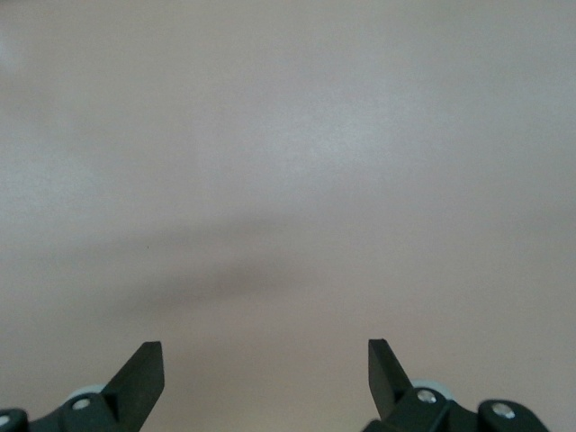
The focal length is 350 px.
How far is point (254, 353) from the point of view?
0.64m

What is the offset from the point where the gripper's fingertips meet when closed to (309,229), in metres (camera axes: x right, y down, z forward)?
(0.044, -0.039, 0.452)

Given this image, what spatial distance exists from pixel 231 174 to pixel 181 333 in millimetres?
303

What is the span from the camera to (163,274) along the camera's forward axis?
0.62 m

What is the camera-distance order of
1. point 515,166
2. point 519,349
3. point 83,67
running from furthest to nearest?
point 519,349
point 515,166
point 83,67

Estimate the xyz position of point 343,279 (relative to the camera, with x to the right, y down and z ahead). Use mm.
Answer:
(96, 112, 628)

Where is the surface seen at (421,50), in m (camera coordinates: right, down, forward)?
(0.223, -0.283, 0.586)

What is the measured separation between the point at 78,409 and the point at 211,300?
0.54 meters

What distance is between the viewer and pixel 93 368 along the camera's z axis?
2.075 ft

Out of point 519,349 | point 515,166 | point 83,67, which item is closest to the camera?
point 83,67

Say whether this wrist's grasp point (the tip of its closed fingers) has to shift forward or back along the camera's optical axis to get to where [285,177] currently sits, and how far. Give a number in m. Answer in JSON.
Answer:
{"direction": "forward", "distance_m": 0.440}

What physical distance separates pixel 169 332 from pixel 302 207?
33.1 centimetres

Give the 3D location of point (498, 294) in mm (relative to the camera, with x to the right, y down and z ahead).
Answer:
(385, 143, 639)

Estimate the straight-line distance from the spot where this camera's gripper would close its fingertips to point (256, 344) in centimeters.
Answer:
50.6

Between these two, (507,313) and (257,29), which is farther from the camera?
(507,313)

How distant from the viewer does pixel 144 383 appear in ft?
0.43

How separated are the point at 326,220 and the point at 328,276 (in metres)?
0.10

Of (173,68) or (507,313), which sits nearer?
(173,68)

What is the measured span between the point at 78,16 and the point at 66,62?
0.251 ft

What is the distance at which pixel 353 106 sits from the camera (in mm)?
594

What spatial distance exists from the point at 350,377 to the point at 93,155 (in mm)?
609

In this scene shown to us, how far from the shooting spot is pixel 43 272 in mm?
610

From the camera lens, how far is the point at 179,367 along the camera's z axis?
637 millimetres

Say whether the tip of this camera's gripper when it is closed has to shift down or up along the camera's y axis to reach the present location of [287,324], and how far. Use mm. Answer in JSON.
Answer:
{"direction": "down", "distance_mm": 135}

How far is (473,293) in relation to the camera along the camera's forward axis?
25.10 inches

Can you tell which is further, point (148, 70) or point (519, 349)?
point (519, 349)

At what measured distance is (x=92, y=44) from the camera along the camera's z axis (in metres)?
0.57
